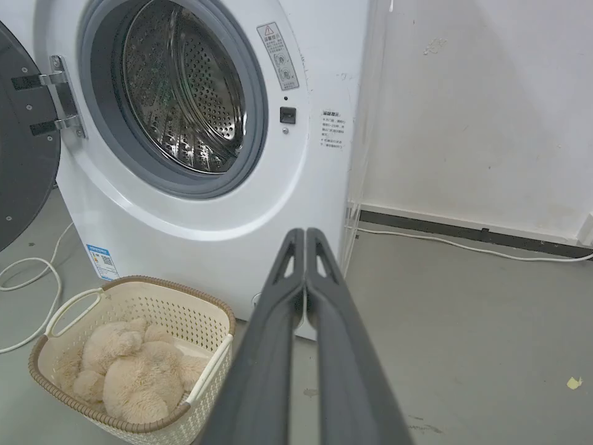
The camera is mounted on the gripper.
Tell me the distance between the camera and the spot at pixel 474,18.
It's roughly 27.2 inches from the lens.
Which is farther from the spot the photo was taken from, the spot at pixel 398,29 or the spot at pixel 8,396?
It would be the spot at pixel 398,29.
Can you tell how far the spot at pixel 86,314 is from the camera?
Around 21.9 inches.
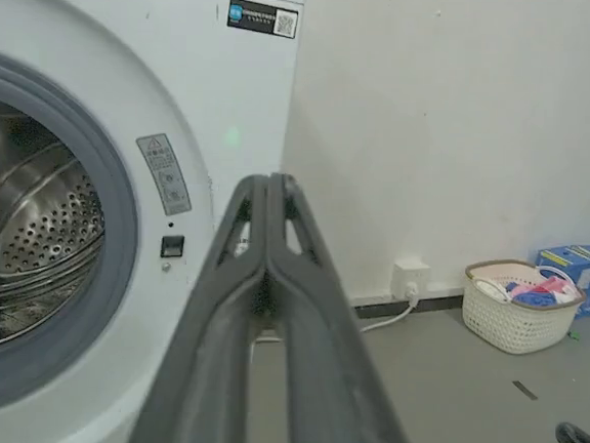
Tell me the distance between the camera and the spot at pixel 421,150.
It's roughly 48.4 inches from the lens.
Which is farther from the spot the photo was taken from, the spot at pixel 53,3 or the spot at pixel 448,17?
It would be the spot at pixel 448,17.
Can you tell how far the spot at pixel 169,170 is from the camera?
Around 17.9 inches.
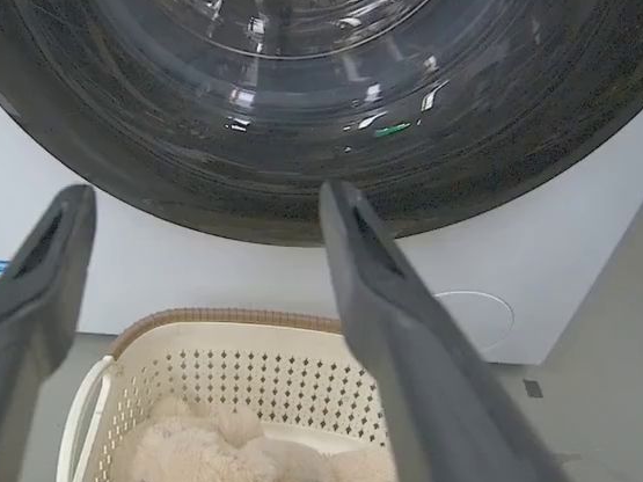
Tell me the distance between the camera and the spot at pixel 355,121.
It's roughly 16.7 inches from the lens.
Which is farther from the spot the photo was taken from, the spot at pixel 422,212 or the spot at pixel 36,90?
It would be the spot at pixel 422,212.
Can you tell how far the spot at pixel 571,71 is from the camera?
Around 14.6 inches.
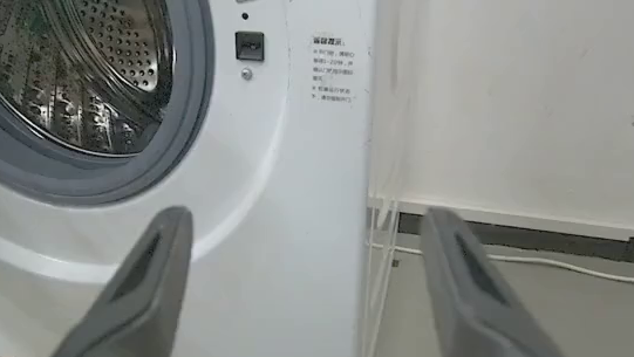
Tell me the distance between the camera and the spot at pixel 38,323.
It's roughly 24.2 inches from the lens.
Which is farther from the spot the photo was taken from, the spot at pixel 200,182 or the spot at pixel 448,164?
It would be the spot at pixel 448,164.
Can you tell how far the spot at pixel 70,306 is from the camera?
Around 23.1 inches.
